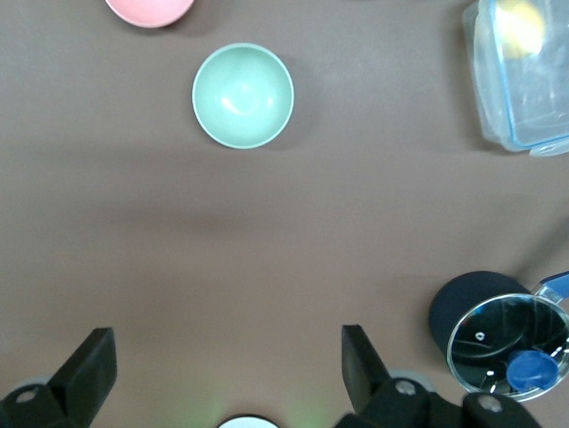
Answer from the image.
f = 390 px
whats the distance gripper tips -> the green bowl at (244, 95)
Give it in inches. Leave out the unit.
17.2
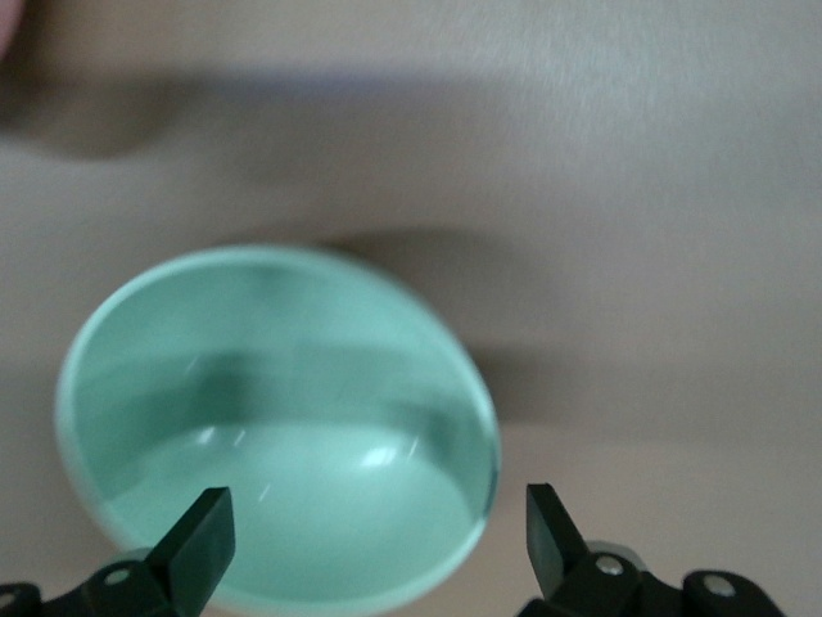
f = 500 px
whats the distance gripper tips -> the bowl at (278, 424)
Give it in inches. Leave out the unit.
2.5
